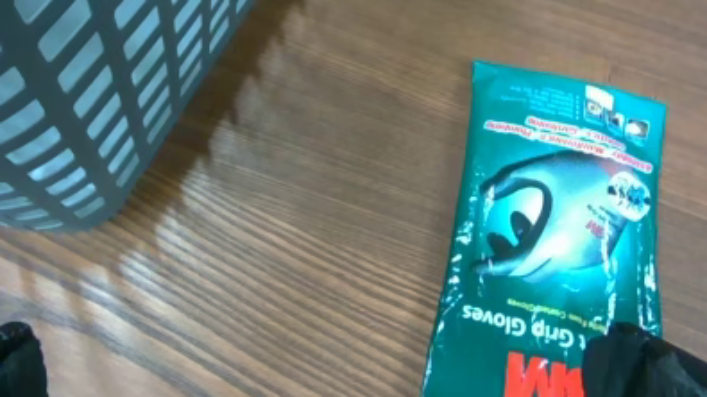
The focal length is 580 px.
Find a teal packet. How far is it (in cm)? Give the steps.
Position in the image: (550, 270)
Edge pixels: (448, 264), (658, 298)
Span in pixels = sqrt((658 - 448)**2 + (298 - 264)**2) = 213 px
True span ~ 12.9 cm
Depth = focal length * true span / span in pixels = 580 * 12.9 / 213 = 35.1 cm
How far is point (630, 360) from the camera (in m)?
0.087
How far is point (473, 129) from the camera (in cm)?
39.9
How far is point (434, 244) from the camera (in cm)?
37.4
